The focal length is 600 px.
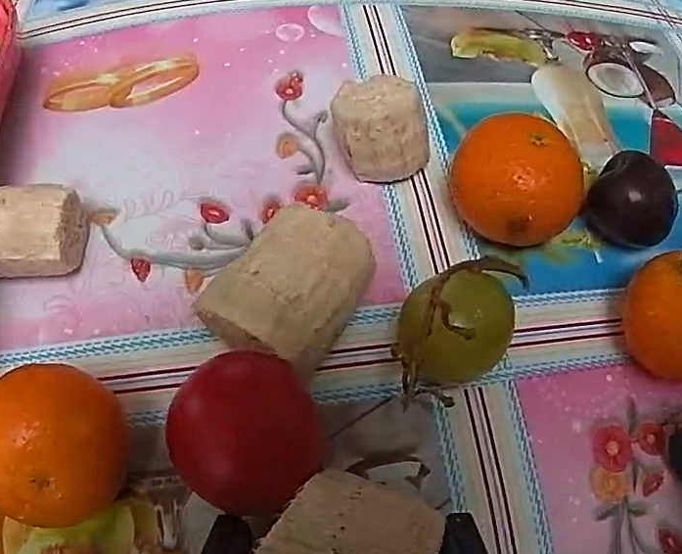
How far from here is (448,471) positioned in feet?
0.429

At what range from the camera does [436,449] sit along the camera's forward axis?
0.437 feet

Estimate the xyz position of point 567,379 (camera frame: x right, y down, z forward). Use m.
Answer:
(0.058, 0.025, 0.145)

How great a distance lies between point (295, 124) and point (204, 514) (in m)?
0.115

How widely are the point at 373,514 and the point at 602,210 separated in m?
0.109

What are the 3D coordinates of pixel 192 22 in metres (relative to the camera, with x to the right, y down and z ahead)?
(-0.054, -0.095, 0.204)

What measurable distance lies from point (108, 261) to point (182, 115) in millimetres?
55

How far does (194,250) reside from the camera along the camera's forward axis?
0.156 m

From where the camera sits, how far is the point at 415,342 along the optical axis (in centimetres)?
12.7

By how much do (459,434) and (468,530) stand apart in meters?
0.036

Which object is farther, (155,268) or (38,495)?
(155,268)

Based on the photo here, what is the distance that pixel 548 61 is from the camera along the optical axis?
0.207 metres

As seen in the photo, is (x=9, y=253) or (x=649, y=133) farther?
(x=649, y=133)

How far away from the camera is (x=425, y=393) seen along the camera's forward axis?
0.140 metres

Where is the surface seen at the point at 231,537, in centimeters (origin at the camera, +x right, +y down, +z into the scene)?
(-2.0, 4.7, 10.2)

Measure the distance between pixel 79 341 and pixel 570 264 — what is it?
0.134 meters

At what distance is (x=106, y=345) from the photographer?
14.1cm

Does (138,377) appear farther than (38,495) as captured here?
Yes

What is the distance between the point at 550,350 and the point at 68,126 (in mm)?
159

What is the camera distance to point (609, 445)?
0.136 meters

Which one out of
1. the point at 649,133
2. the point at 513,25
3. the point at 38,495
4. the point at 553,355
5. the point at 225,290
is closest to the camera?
the point at 38,495

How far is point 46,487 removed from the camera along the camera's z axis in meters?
0.101

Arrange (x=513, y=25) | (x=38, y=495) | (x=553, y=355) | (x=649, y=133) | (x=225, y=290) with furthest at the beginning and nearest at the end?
(x=513, y=25), (x=649, y=133), (x=553, y=355), (x=225, y=290), (x=38, y=495)
